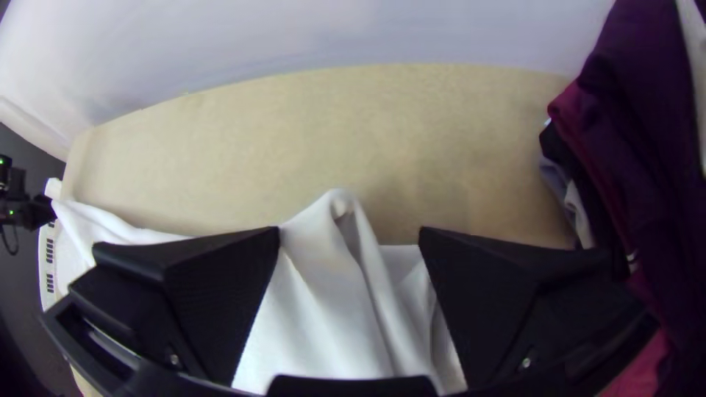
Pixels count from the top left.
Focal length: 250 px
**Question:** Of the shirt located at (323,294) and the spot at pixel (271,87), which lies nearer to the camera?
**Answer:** The shirt located at (323,294).

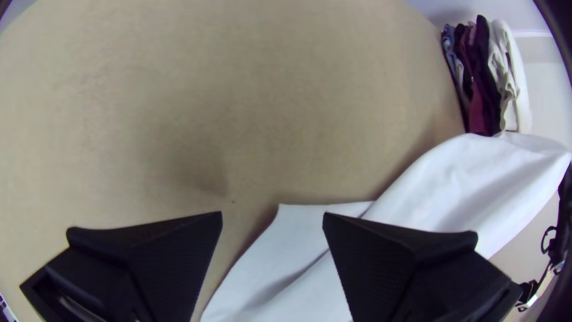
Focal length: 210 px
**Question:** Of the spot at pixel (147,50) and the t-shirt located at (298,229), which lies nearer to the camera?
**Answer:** The spot at pixel (147,50).

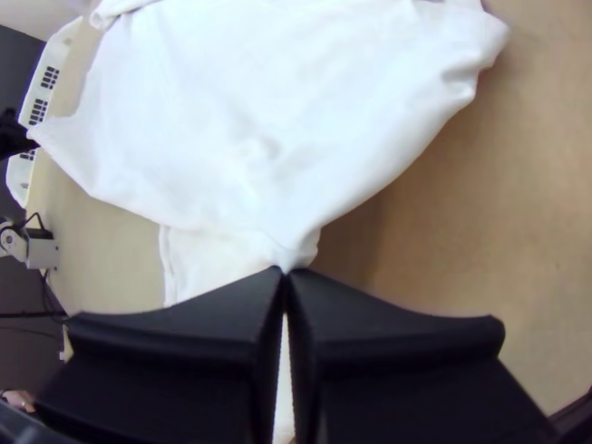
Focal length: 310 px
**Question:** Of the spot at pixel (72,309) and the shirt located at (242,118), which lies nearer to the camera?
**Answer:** The shirt located at (242,118).

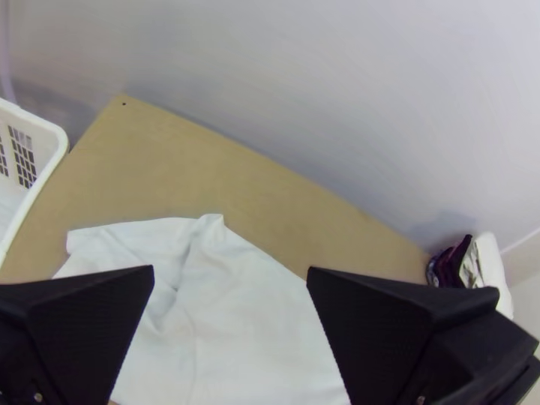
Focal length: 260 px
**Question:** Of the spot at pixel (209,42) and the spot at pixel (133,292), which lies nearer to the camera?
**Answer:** The spot at pixel (133,292).

